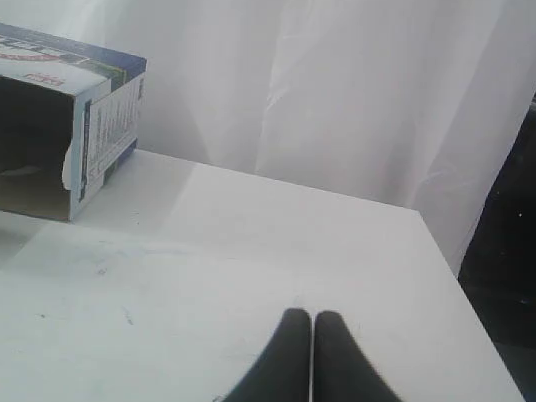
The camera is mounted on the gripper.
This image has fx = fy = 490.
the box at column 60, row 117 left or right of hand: left
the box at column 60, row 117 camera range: 18.3 inches
